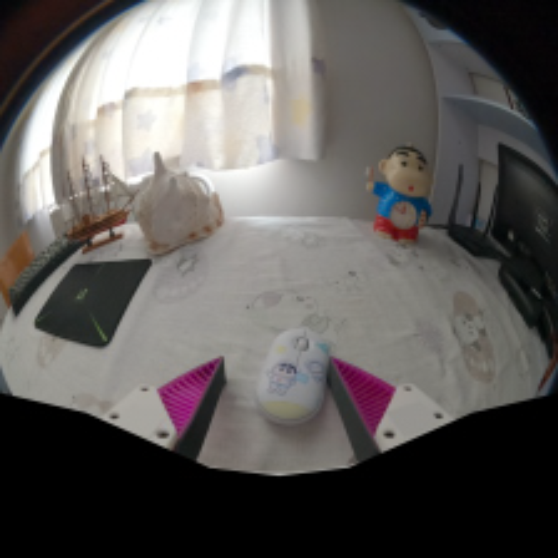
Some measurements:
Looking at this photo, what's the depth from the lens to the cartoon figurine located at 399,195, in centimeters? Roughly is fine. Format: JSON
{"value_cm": 39}
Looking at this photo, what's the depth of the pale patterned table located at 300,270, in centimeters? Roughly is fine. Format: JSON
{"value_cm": 34}
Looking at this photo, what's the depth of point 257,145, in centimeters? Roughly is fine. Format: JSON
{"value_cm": 52}
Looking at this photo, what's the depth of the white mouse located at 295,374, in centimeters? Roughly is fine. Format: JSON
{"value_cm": 17}
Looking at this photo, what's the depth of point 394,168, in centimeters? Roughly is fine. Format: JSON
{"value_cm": 36}
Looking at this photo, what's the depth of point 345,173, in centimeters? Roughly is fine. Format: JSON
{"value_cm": 68}
